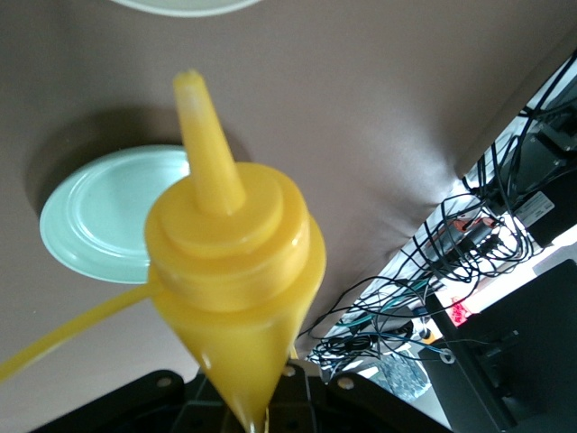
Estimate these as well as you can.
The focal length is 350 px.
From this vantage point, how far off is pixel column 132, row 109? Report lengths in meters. Its depth is about 0.260 m.
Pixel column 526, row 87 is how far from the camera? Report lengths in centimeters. About 38.9 cm.
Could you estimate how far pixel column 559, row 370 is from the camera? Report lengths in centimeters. Roughly 64.1 cm from the viewpoint.
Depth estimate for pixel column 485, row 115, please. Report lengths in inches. It's roughly 16.3 in from the lens.
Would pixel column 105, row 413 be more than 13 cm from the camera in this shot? Nope.
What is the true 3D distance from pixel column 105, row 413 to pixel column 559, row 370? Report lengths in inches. Approximately 31.8 in.
